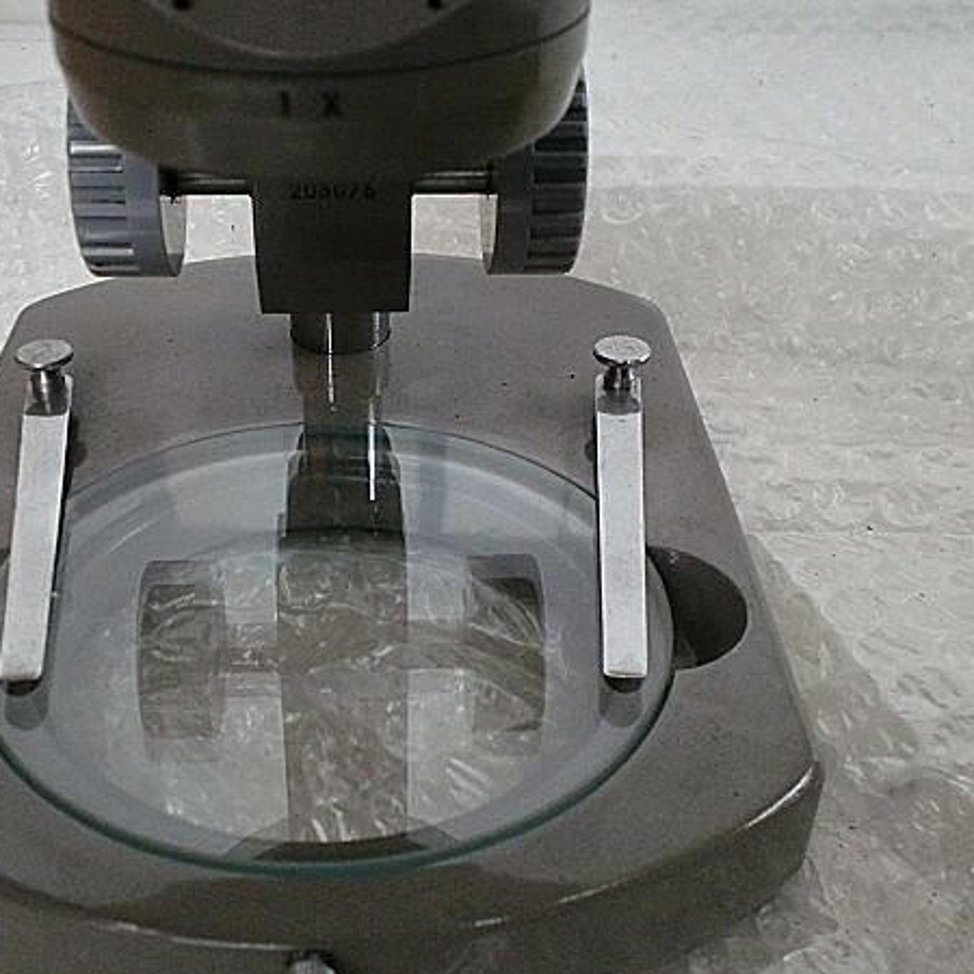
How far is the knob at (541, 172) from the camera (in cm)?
22.9
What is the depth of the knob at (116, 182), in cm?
22.8
